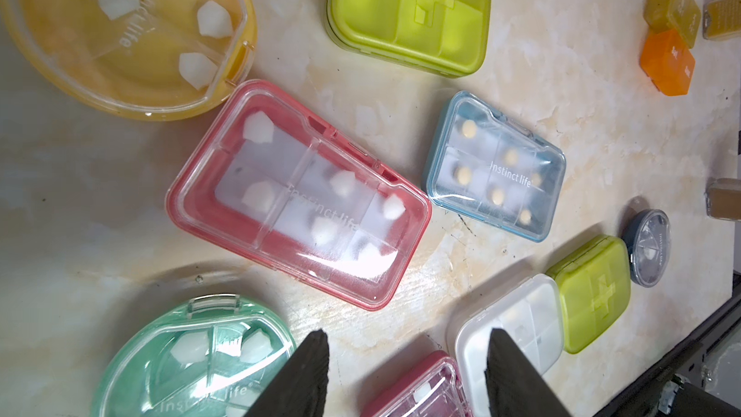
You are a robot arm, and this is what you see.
1. Tell me how long the small orange block is, end to end.
A: 4.0 cm
B: 7.1 cm
C: 2.2 cm
B: 7.1 cm
